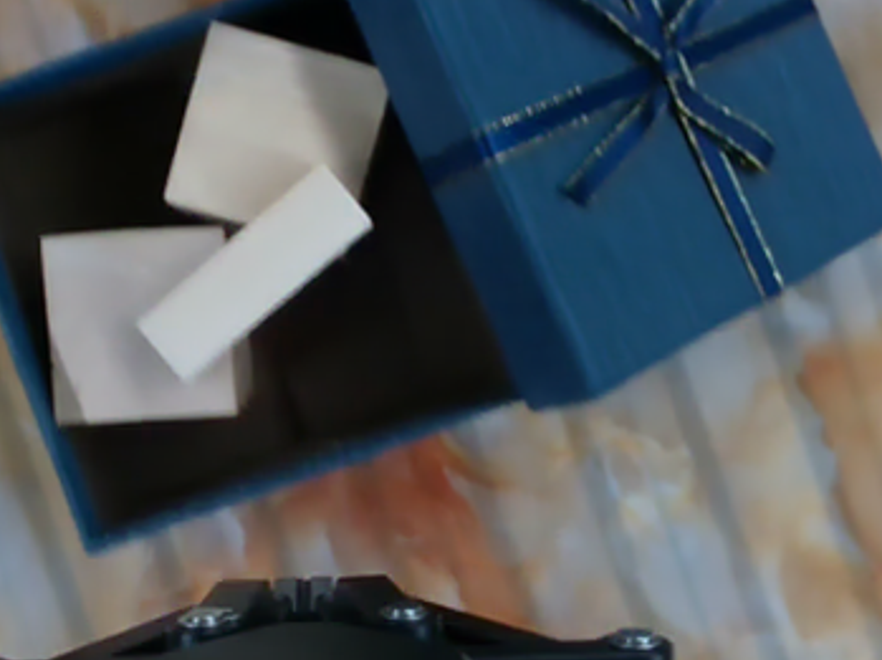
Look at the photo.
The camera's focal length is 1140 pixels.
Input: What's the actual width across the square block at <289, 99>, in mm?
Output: 58 mm.
